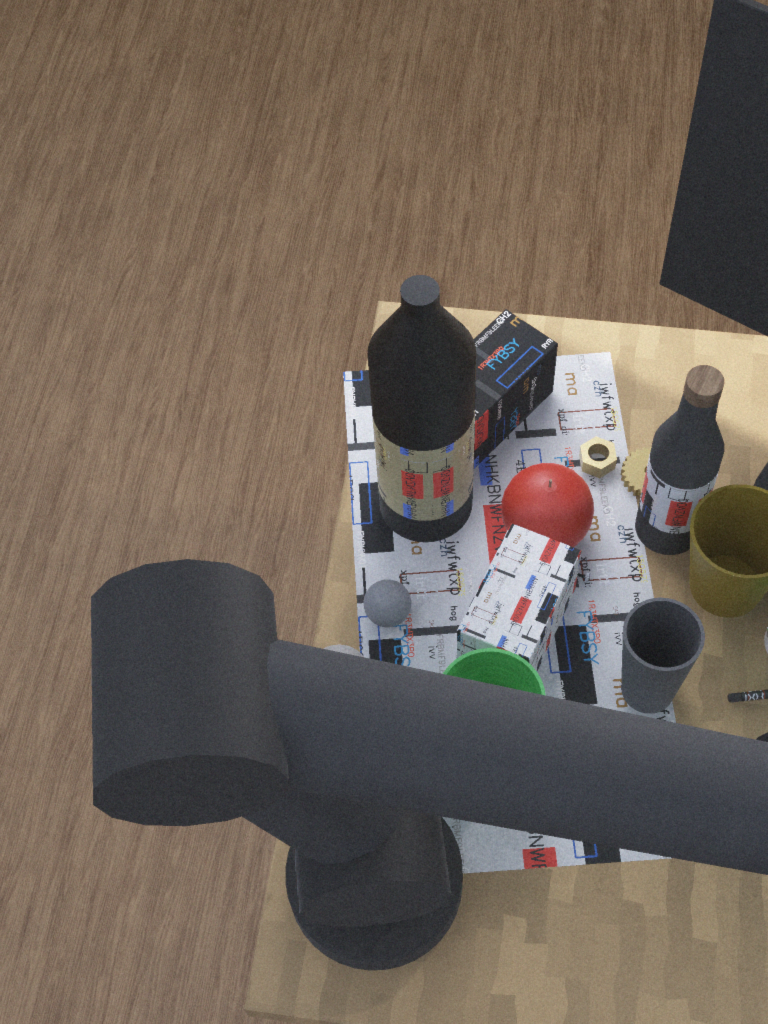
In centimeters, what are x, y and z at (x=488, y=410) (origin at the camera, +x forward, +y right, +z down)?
(131.6, 9.5, -9.3)

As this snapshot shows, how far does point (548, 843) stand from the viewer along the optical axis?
118.8cm

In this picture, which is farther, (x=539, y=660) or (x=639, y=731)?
(x=539, y=660)

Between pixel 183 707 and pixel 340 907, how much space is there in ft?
1.05

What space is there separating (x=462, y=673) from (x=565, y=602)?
132mm

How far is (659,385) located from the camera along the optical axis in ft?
4.65

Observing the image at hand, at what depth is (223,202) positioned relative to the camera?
2.60 metres

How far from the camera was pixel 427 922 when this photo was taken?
1.12 meters

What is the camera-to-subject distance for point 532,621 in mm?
1208

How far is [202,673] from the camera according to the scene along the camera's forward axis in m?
0.77

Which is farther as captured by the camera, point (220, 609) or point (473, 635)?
point (473, 635)

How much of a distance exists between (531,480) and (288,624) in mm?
947

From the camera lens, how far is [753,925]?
1.15 m

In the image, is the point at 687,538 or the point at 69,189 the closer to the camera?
the point at 687,538

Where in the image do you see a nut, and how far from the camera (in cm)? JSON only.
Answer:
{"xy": [598, 448], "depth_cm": 137.3}

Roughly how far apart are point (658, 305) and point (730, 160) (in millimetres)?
1314

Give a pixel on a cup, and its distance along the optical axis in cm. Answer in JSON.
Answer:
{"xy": [659, 645], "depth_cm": 123.0}

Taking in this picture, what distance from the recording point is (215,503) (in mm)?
2279

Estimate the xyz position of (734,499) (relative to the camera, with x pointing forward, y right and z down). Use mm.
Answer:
(1251, 305, -11)
